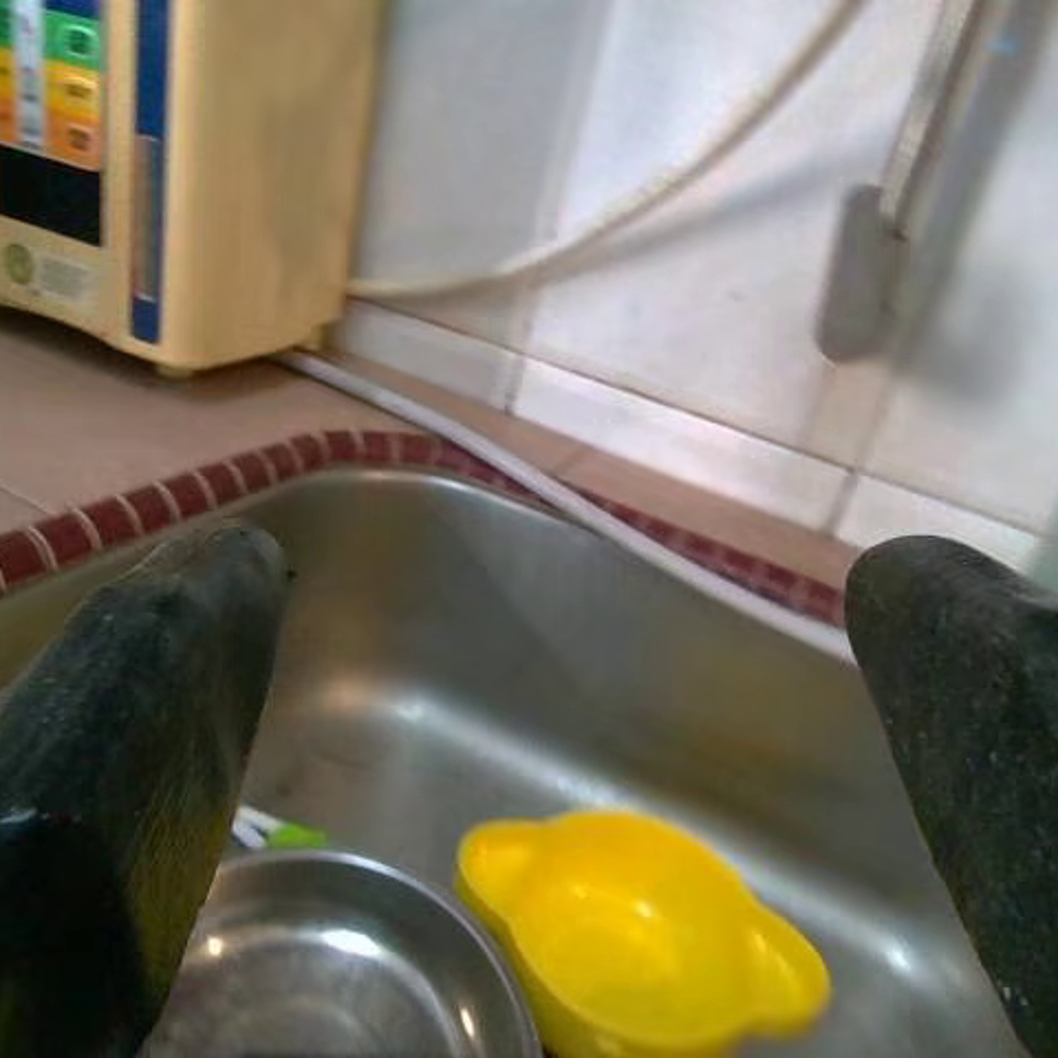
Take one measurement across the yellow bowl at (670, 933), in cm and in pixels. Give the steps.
Real size ~ 12.4 cm
Opposite edges: (494, 933), (803, 933)
Size in pixels = 803 - 494 = 309 px
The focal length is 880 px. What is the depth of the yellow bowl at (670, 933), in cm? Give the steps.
Depth = focal length * real size / size in pixels = 880 * 12.4 / 309 = 35.3 cm
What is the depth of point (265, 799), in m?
0.41
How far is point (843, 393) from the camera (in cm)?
43.4
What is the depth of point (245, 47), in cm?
36.8
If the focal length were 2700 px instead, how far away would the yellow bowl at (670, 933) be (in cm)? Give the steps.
Depth = focal length * real size / size in pixels = 2700 * 12.4 / 309 = 108.3 cm
